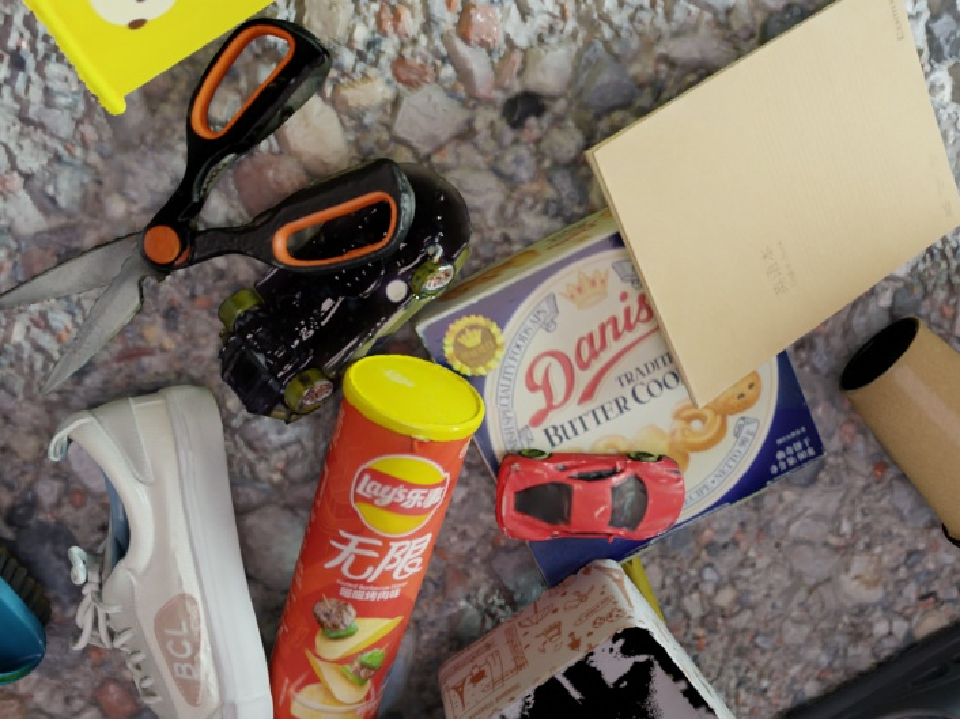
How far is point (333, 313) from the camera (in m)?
0.62
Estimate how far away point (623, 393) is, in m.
0.68
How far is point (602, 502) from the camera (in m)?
0.67
